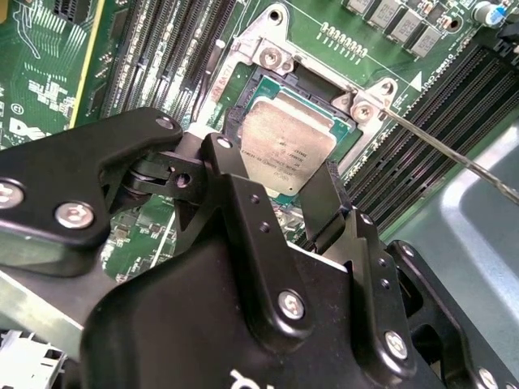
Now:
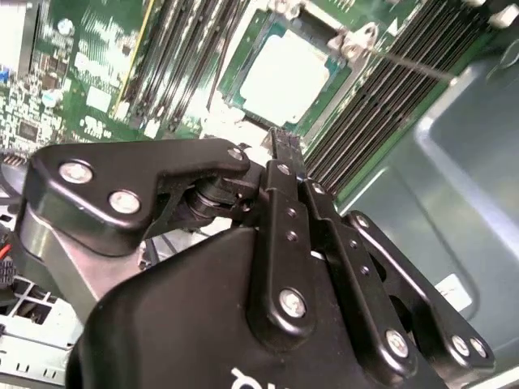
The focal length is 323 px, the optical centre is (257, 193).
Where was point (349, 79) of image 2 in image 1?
[359, 143]
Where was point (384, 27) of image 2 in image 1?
[405, 83]
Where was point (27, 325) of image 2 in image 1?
out of view
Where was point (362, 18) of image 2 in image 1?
[377, 72]
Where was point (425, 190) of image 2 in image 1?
[459, 292]
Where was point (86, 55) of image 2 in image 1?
[23, 120]
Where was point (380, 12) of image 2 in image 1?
[400, 65]
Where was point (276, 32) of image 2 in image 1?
[265, 92]
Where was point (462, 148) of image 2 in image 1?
[510, 242]
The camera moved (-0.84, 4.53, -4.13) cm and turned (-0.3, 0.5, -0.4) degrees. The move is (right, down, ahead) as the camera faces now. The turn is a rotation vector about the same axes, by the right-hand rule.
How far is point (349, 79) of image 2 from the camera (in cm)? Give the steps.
In image 1: (359, 143)
Lens distortion: small
Corrected for the turn = (359, 143) rotated by (0.3, -0.5, 0.4) degrees = (356, 142)
Disparity in y = 142 - 79 = 63 px
Pixels from centre = 142 - 193 = -51 px
Depth = (focal length * move down - pixels from centre * move ahead) / disparity = (323 * 4.53 - (-51) * (-4.13)) / 63 = (1463.19 - 210.63) / 63 = 1252.56 / 63 = 19.9 cm
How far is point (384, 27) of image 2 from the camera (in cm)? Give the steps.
In image 1: (405, 83)
Lens distortion: small
Corrected for the turn = (405, 83) rotated by (0.3, -0.5, 0.4) degrees = (403, 83)
Disparity in y = 83 - 27 = 56 px
Pixels from centre = 83 - 193 = -110 px
Depth = (focal length * move down - pixels from centre * move ahead) / disparity = (323 * 4.53 - (-110) * (-4.13)) / 56 = (1463.19 - 454.3) / 56 = 1008.89 / 56 = 18.0 cm
